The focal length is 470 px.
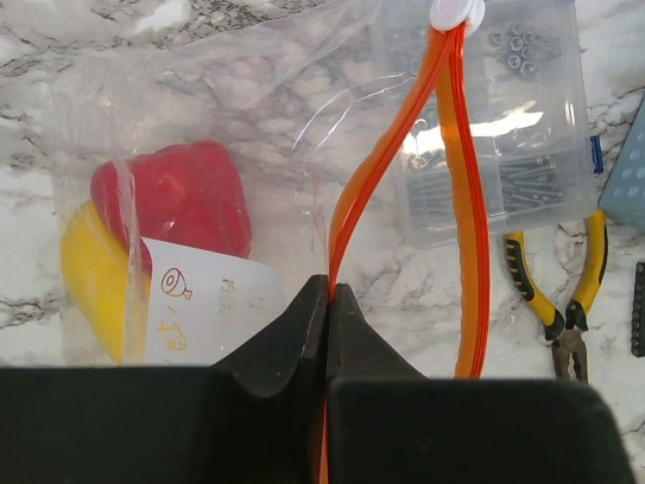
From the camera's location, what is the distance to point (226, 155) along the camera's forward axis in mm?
305

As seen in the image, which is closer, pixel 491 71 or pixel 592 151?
pixel 592 151

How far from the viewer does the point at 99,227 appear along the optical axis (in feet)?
0.92

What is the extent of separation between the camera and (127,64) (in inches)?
12.58

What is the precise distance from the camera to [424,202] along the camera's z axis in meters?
0.34

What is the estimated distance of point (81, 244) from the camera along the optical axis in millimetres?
282

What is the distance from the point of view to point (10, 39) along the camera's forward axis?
31.3cm

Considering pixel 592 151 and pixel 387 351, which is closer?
pixel 387 351

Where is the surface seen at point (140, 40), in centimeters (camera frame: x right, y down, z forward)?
(-12.3, -13.7, 31.8)

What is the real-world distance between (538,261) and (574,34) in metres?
0.17

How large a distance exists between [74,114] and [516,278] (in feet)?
1.10

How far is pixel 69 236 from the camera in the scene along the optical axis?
28.6 cm

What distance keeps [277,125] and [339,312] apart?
24.3cm

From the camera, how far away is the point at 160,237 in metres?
0.27

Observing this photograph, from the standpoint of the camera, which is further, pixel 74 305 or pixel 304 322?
pixel 74 305

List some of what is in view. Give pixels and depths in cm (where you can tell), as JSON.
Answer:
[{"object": "zipper", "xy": [374, 171]}, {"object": "zip-top bag", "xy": [202, 100], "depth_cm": 32.5}]

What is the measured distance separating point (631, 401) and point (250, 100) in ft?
1.28

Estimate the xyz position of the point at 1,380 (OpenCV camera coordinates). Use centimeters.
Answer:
(-2.3, 1.0, 3.4)
